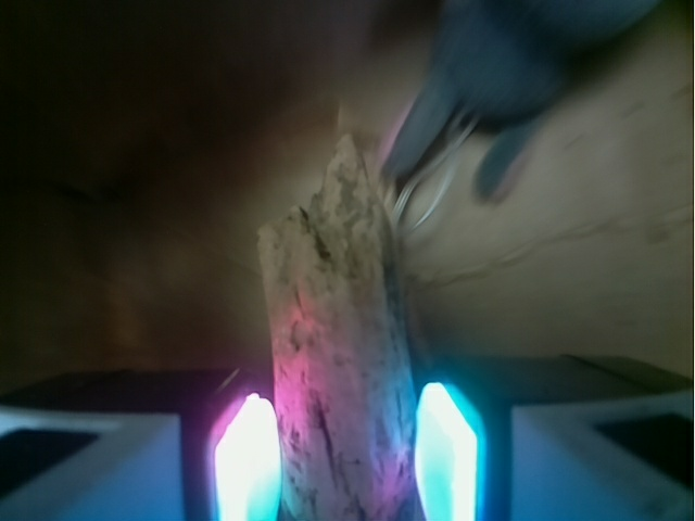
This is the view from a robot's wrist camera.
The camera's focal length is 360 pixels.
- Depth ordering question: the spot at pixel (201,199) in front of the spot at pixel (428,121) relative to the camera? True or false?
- false
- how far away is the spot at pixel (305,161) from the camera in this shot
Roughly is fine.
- 13 cm
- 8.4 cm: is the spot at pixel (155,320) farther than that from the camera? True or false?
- true
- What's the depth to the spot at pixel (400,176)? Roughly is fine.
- 12 cm
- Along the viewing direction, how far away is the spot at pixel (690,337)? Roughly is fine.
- 11 cm
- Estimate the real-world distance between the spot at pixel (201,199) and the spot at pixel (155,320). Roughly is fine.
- 5 cm
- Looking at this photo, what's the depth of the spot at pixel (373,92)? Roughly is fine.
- 12 cm
